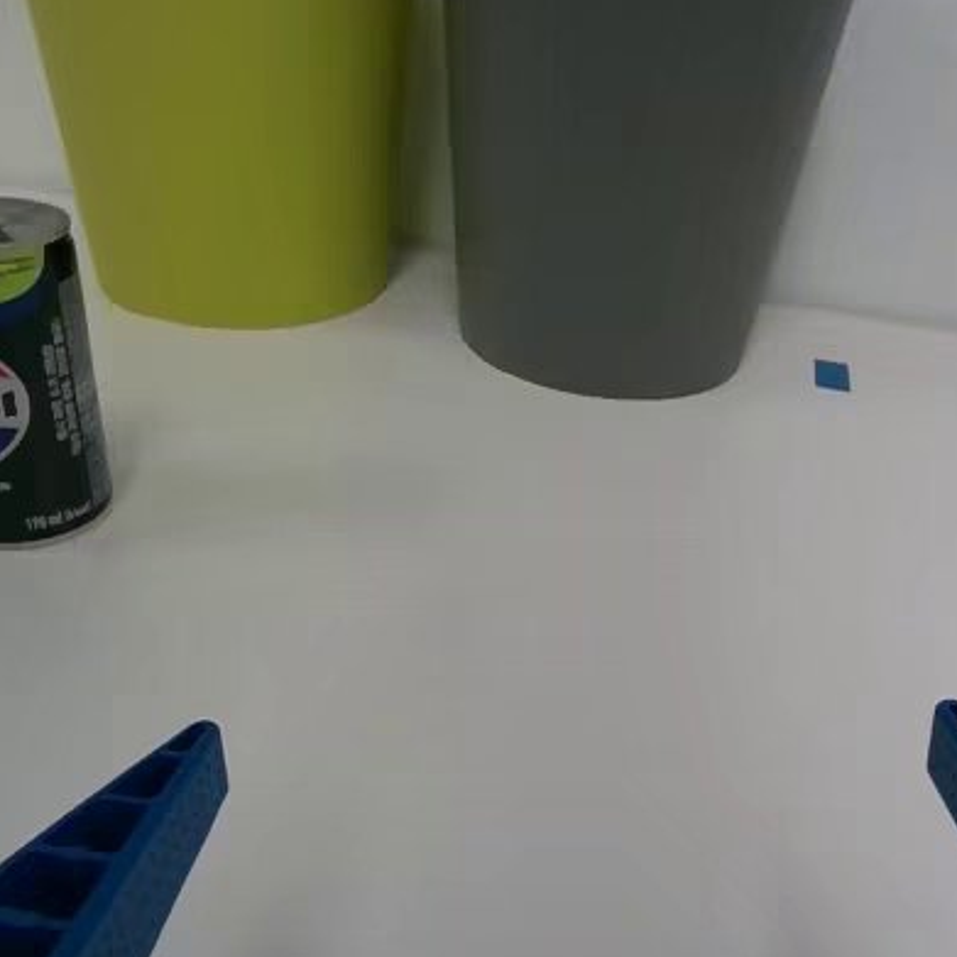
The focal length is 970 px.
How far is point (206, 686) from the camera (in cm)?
27.7
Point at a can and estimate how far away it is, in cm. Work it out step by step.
Pixel: (45, 375)
Endpoints: (53, 206), (53, 537)
Size in pixels = 537 - 206 = 331 px
Real size: about 10.7 cm
Depth = focal length * real size / size in pixels = 970 * 10.7 / 331 = 31.4 cm
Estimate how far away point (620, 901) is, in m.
0.23
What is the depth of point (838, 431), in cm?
46.8
